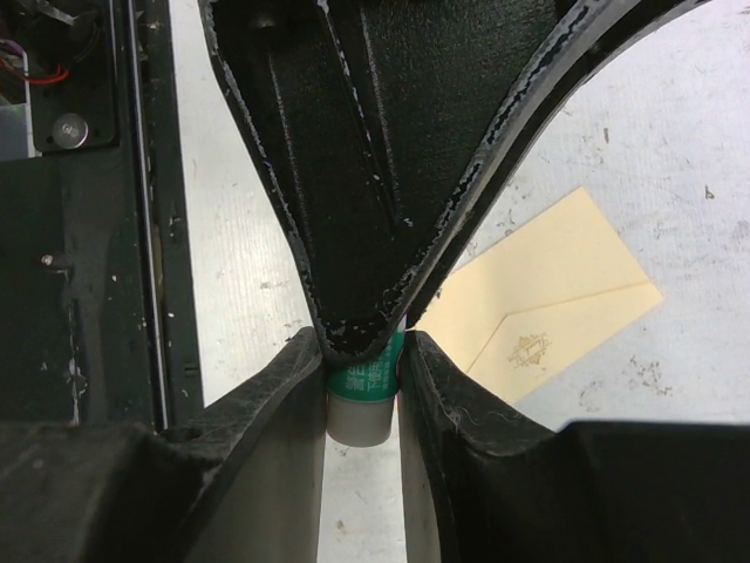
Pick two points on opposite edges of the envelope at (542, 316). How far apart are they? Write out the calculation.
Actual span ~ 10.8 cm
Opposite edges: (495, 246), (573, 361)
Span in pixels = sqrt((573 - 495)**2 + (361 - 246)**2) = 139 px
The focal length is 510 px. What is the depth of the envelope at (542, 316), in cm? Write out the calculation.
Distance from the camera = focal length * actual span / span in pixels = 510 * 10.8 / 139 = 39.6 cm
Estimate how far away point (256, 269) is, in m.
0.41
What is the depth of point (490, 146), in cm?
9.1
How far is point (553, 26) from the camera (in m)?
0.08
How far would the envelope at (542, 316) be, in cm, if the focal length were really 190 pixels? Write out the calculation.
Distance from the camera = focal length * actual span / span in pixels = 190 * 10.8 / 139 = 14.8 cm
